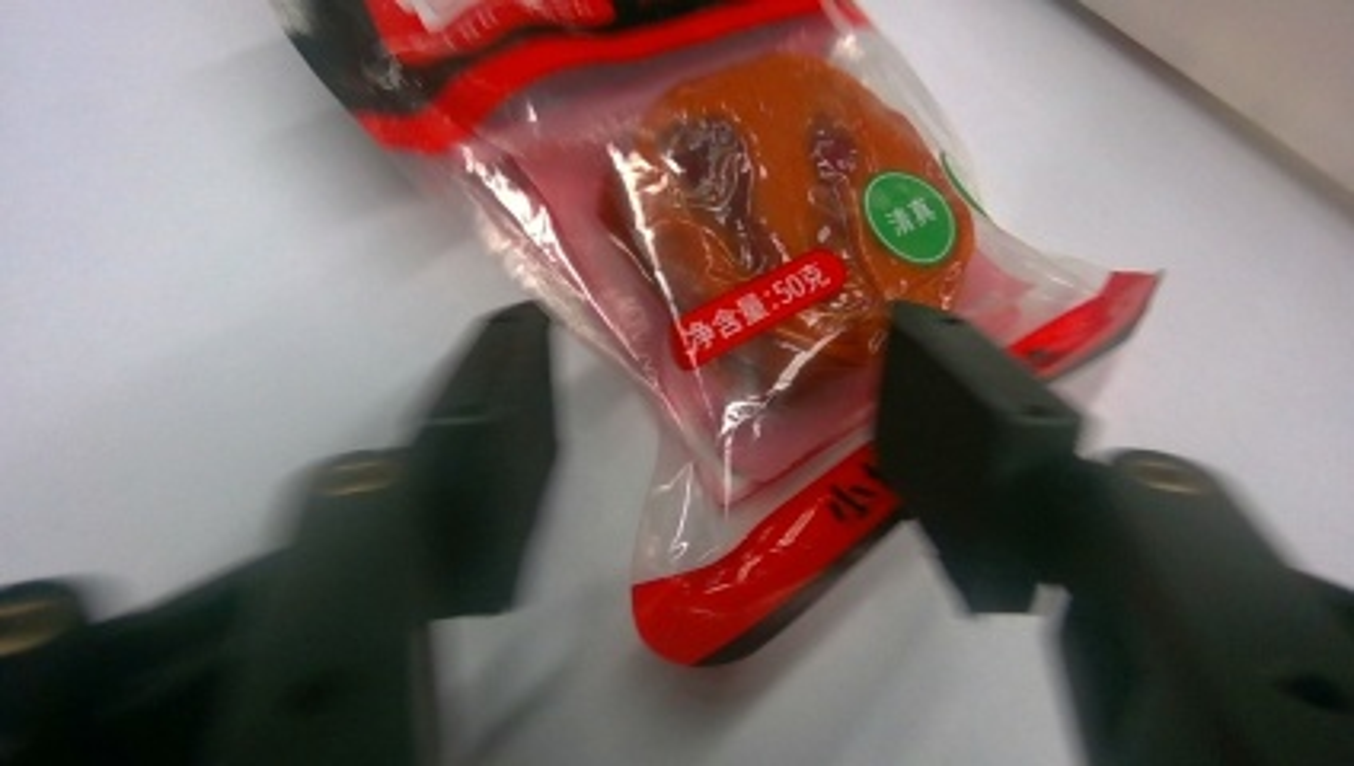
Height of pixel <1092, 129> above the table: 0 centimetres.
